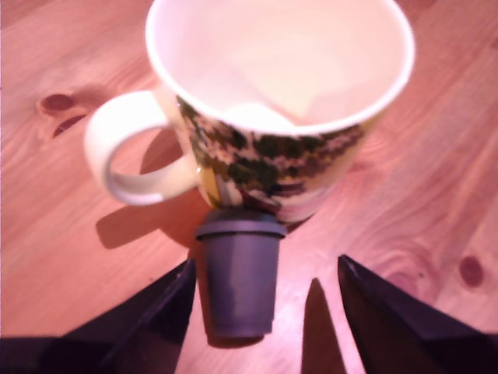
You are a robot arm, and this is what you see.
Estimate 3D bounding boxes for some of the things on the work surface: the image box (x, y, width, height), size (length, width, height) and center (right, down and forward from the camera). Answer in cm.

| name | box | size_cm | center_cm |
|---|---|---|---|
| dark gray plastic cup | [196, 209, 91, 128] | [4.1, 3.1, 3.5] | [-0.4, 3.4, 13.2] |

